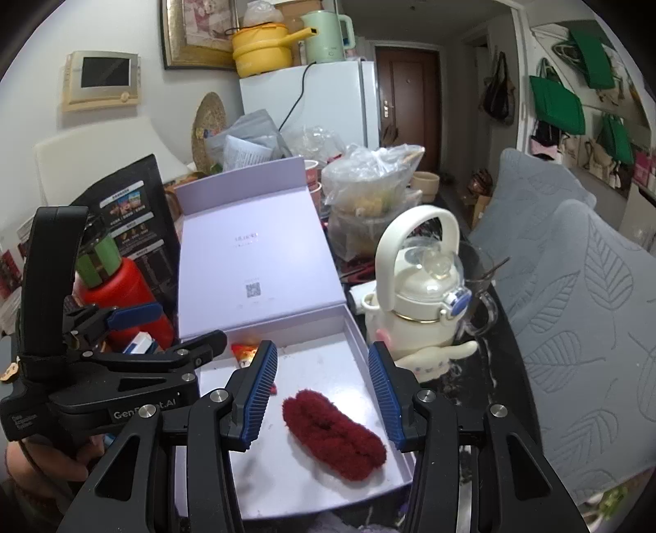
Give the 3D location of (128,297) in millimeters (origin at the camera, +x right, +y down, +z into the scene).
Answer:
(-258, 24, 262)

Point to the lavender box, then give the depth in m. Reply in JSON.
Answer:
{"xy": [353, 328], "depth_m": 0.296}

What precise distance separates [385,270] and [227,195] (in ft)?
1.033

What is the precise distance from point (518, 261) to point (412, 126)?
3.372 metres

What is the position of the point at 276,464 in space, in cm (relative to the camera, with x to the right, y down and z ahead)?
(-4.9, 19.4, 21.1)

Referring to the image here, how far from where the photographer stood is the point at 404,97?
275.6 centimetres

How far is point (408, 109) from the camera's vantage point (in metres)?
2.859

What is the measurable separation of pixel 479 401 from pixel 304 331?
0.245 m

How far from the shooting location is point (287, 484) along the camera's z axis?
0.632 ft

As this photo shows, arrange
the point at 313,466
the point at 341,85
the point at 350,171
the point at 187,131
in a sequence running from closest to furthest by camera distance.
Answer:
1. the point at 313,466
2. the point at 350,171
3. the point at 187,131
4. the point at 341,85

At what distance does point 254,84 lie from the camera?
713 millimetres

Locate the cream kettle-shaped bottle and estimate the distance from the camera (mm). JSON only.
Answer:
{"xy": [422, 295], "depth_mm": 191}

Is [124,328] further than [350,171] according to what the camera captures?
No

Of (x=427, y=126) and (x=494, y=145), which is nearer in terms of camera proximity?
(x=494, y=145)

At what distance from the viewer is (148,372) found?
0.348 feet

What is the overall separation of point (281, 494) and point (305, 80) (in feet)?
3.466

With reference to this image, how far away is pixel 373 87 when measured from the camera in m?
0.695

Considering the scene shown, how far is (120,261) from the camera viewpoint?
0.256 metres

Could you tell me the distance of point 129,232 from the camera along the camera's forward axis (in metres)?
0.310
